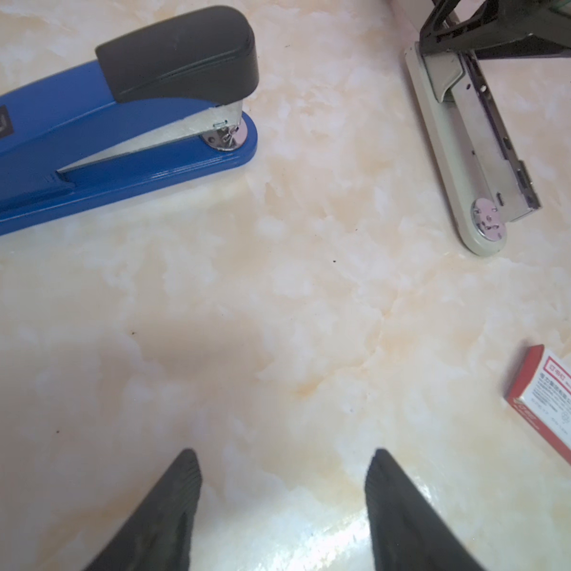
How much space is there between your fingertips and the red label located at (568, 419)?
Something like 19.0cm.
